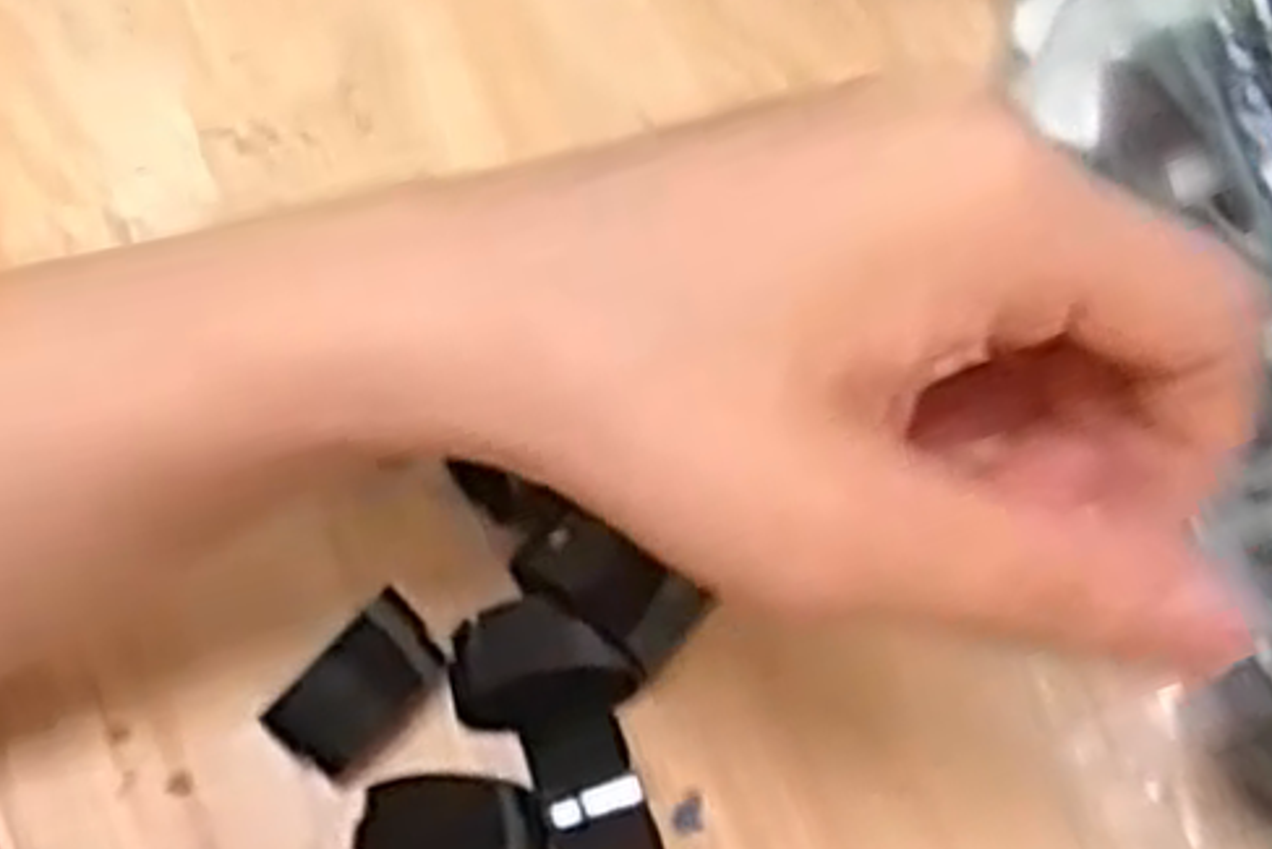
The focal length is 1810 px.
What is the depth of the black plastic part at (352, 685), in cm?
33.0
